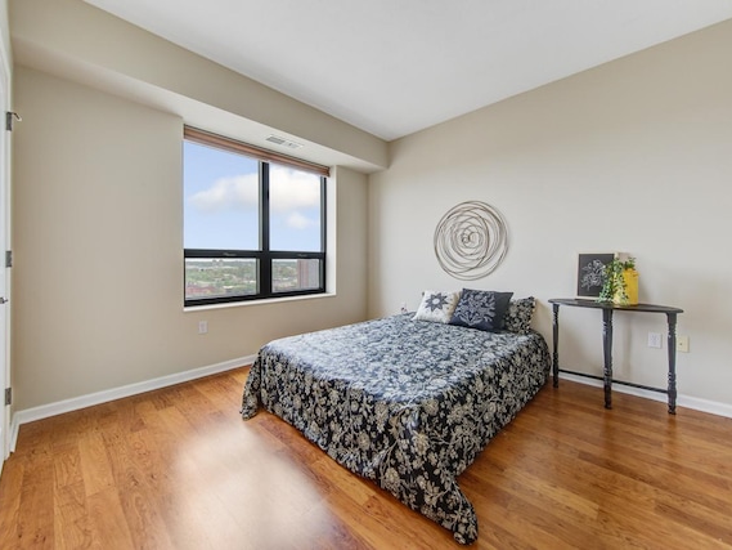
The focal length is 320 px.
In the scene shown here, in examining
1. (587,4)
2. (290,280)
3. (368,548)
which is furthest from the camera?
(290,280)

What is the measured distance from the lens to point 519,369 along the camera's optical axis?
2.25 meters

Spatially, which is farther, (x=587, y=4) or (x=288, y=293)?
(x=288, y=293)

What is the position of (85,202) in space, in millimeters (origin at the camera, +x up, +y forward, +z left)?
(521, 2345, 2026)

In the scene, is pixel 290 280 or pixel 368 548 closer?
pixel 368 548

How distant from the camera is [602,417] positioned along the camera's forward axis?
2.13 metres

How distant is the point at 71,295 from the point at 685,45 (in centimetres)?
474

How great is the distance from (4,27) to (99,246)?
51.0 inches

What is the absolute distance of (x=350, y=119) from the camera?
358cm

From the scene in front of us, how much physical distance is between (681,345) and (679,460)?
1.01m

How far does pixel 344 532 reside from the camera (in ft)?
4.16

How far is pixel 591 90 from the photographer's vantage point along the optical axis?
2.63 metres

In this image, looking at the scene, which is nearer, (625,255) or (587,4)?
(587,4)

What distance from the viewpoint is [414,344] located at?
7.80ft

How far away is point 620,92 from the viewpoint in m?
2.49

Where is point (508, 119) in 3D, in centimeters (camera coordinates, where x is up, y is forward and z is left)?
(154, 311, -142)

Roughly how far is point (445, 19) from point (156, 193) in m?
2.55

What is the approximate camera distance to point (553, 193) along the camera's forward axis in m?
2.86

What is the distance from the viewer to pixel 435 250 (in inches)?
147

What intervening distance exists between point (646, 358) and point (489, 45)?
106 inches

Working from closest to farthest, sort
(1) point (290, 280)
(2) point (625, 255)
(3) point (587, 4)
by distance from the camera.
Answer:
(3) point (587, 4) < (2) point (625, 255) < (1) point (290, 280)

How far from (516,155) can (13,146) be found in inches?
153

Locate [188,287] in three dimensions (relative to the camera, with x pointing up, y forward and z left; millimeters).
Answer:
(-122, 3036, 1671)
